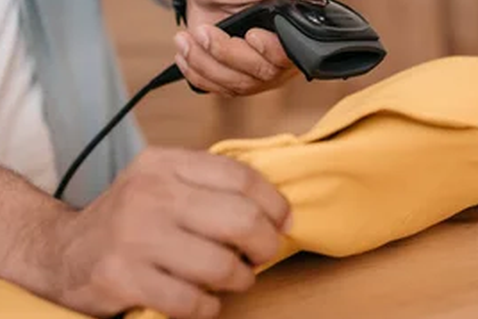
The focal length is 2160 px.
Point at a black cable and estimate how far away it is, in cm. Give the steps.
Location: (115, 122)
Opposite edges: (54, 196), (173, 65)
Span in pixels = sqrt((173 - 54)^2 + (196 - 65)^2) = 177 px
Physical span: about 10.7 cm
Distance = focal length * physical span / span in pixels = 2160 * 10.7 / 177 = 130.6 cm
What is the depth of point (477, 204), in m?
1.19
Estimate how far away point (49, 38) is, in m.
1.50
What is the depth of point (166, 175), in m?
1.02
